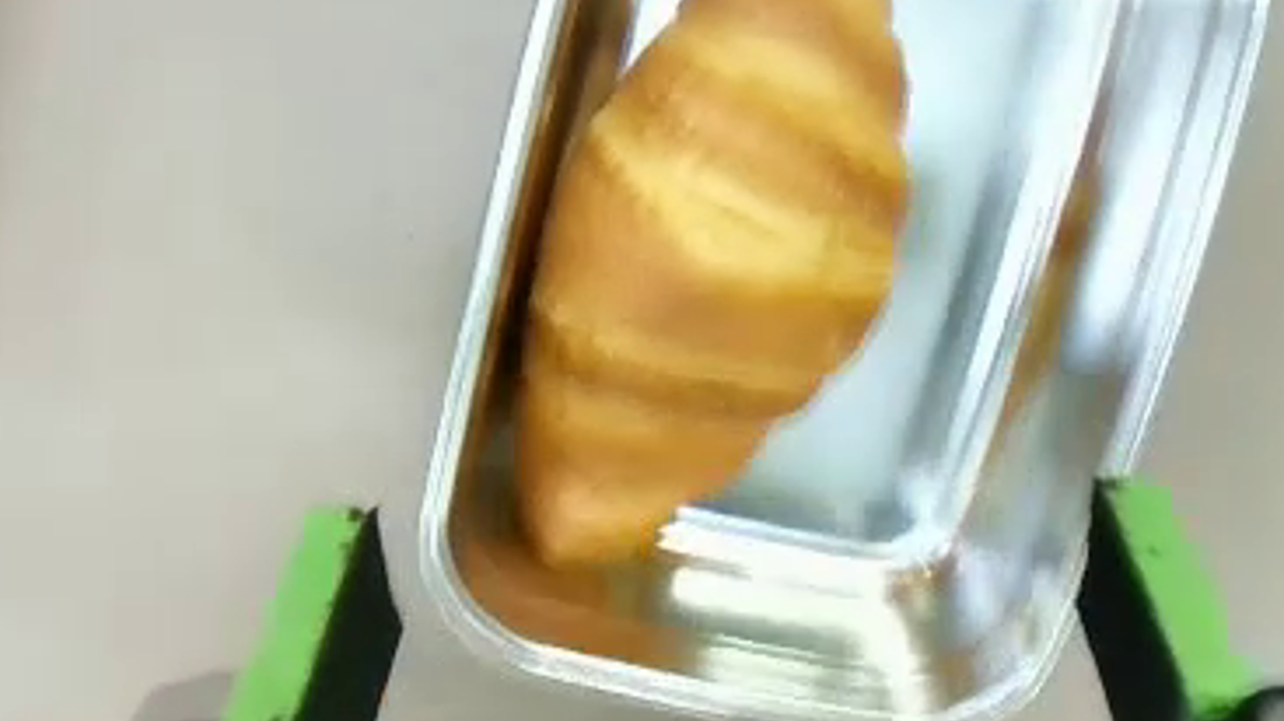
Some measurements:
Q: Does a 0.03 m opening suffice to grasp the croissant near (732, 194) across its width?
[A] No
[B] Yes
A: [A] No
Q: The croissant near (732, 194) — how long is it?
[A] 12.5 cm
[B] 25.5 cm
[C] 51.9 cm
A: [A] 12.5 cm
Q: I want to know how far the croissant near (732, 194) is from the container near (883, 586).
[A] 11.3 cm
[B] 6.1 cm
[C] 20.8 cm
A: [A] 11.3 cm
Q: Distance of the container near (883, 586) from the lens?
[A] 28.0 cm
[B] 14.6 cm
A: [A] 28.0 cm
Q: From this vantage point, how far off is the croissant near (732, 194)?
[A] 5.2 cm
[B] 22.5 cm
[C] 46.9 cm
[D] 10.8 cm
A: [B] 22.5 cm
